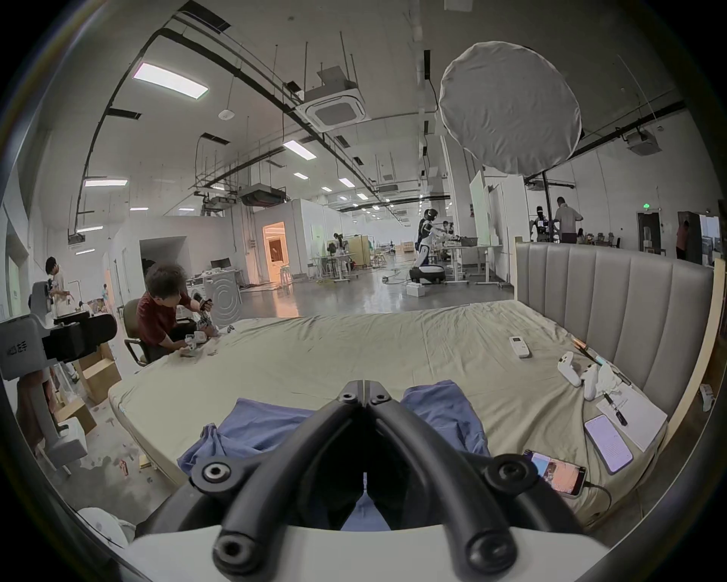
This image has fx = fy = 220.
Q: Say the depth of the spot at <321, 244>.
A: ~7871 mm
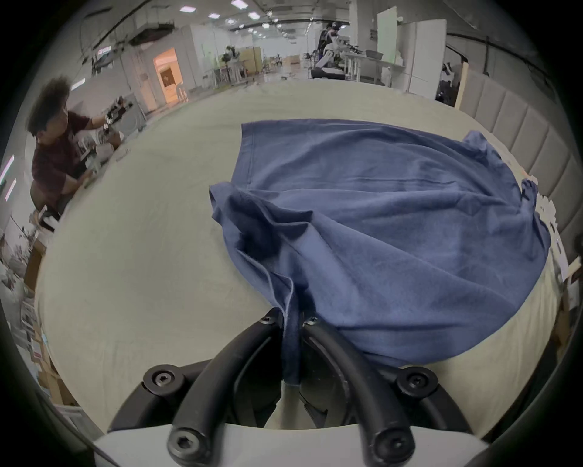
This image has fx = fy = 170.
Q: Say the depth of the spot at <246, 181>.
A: ~156 mm
